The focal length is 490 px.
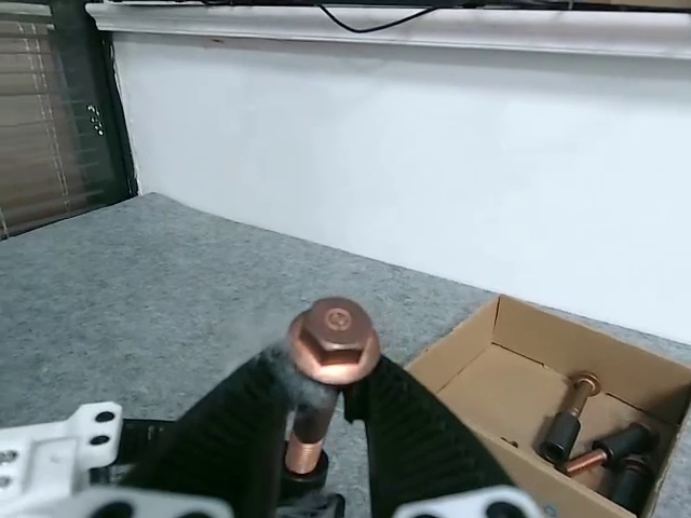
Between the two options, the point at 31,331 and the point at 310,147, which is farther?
the point at 310,147

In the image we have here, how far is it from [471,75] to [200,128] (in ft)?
1.501

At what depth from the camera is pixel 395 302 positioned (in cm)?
57.8

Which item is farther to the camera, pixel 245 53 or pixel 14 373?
pixel 245 53

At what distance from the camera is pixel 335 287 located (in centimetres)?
60.7

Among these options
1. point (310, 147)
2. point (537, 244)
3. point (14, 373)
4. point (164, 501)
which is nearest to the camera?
point (164, 501)

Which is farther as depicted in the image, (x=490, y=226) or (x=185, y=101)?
(x=185, y=101)

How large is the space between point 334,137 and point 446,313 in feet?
0.915

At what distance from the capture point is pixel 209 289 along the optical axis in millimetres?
585

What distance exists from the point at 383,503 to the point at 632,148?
482mm

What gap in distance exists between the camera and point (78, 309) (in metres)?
0.530

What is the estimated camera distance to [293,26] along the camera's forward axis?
0.618m

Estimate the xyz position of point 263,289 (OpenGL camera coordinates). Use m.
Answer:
(-0.116, -0.036, -0.591)

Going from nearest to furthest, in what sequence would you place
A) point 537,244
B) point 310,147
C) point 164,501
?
point 164,501 < point 537,244 < point 310,147

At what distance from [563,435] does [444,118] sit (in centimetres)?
35.5

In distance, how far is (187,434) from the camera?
88 millimetres

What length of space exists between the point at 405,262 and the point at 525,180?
19.7 centimetres

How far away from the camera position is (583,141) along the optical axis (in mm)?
487

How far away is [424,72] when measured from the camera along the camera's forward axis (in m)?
0.558

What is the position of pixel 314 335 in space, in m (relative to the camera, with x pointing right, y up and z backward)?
(-0.010, -0.017, -0.108)

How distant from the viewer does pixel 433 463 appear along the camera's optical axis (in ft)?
0.298

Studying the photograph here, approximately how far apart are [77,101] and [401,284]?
2.131 feet

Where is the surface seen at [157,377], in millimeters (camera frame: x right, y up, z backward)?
(-182, -105, -438)
